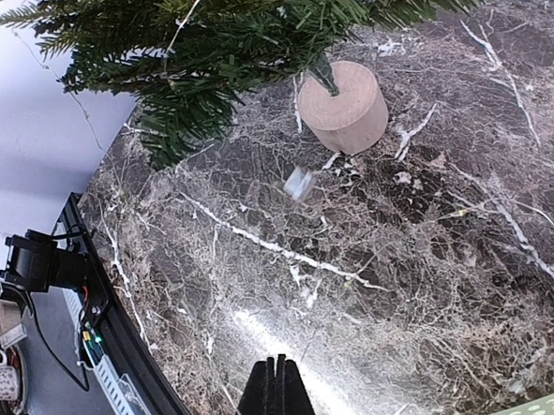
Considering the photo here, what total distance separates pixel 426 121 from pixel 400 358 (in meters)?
0.21

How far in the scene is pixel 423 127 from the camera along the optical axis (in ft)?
0.89

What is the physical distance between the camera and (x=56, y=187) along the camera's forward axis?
56.0 centimetres

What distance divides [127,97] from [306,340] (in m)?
0.56

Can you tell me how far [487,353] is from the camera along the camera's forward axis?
19.0cm

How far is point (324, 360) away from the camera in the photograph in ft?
0.83

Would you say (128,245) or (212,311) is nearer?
(212,311)

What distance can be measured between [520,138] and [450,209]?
95mm

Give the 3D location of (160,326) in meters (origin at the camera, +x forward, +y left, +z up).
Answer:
(0.354, 0.141, -0.144)

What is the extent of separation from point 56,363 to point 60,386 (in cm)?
4.6

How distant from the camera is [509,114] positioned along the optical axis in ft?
0.76

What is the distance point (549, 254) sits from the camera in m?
0.19

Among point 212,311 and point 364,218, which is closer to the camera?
point 364,218

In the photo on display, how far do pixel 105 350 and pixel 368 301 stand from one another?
38.1 cm

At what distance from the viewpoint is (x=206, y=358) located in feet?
1.01

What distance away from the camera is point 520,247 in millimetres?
201

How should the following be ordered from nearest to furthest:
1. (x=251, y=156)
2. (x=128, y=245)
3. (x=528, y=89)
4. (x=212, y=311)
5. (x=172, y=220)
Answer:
(x=528, y=89) → (x=212, y=311) → (x=251, y=156) → (x=172, y=220) → (x=128, y=245)

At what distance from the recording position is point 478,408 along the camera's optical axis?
0.585 feet

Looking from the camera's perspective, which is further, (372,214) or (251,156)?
(251,156)

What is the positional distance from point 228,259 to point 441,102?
26.8 centimetres

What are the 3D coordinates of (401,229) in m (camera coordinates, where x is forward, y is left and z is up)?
(0.256, -0.105, -0.019)

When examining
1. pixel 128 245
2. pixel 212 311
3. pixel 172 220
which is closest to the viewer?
pixel 212 311

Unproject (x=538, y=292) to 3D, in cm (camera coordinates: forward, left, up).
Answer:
(18.3, -20.1, -6.5)
